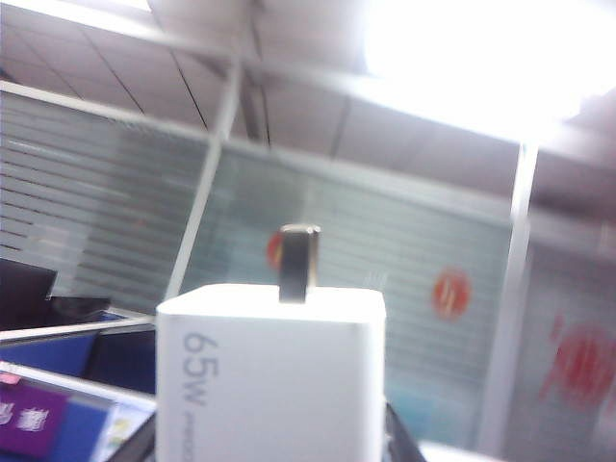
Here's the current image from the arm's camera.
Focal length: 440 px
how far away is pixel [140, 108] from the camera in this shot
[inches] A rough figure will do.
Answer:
127
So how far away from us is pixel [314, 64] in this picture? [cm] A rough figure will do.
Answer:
232
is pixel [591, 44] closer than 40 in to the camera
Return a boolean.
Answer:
False
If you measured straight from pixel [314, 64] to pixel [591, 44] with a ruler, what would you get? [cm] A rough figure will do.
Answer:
126
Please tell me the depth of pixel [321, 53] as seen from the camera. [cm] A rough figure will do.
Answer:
231
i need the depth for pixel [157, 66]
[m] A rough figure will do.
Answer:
2.69
